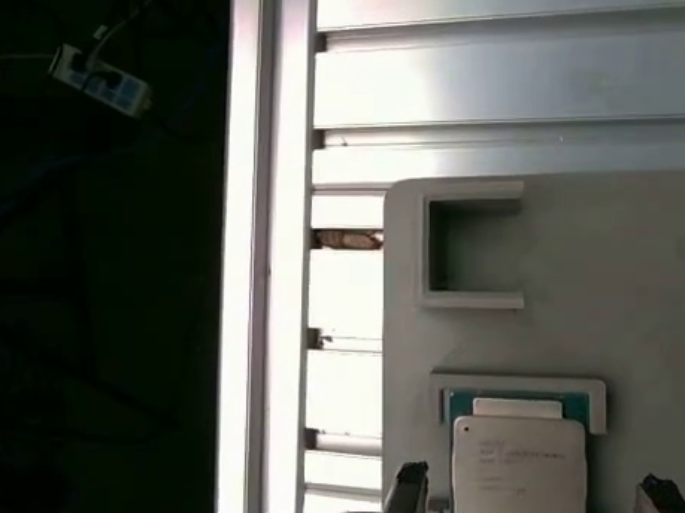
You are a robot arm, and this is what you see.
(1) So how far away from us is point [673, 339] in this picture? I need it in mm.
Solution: Maybe 202 mm.
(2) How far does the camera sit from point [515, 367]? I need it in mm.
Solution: Roughly 212 mm from the viewpoint.
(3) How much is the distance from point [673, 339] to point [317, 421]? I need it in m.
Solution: Roughly 0.132 m.
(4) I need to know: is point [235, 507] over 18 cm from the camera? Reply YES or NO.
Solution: YES
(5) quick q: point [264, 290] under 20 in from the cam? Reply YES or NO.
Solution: YES
